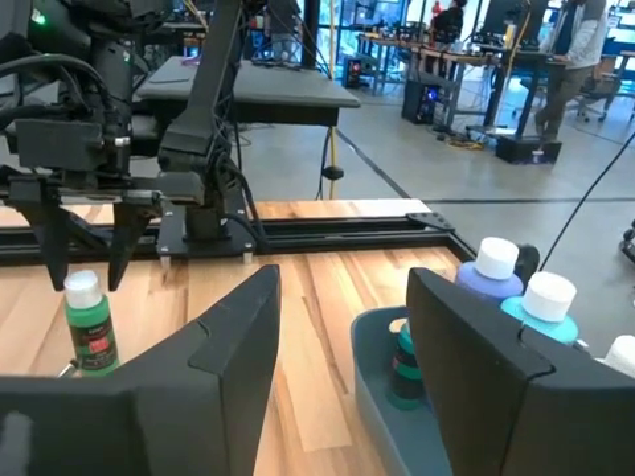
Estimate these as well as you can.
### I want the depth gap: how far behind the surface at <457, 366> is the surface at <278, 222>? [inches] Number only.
22.6

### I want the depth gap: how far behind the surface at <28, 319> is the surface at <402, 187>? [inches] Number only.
112.3

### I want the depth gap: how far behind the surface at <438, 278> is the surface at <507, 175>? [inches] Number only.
143.8

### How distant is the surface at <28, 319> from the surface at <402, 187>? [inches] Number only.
119.9

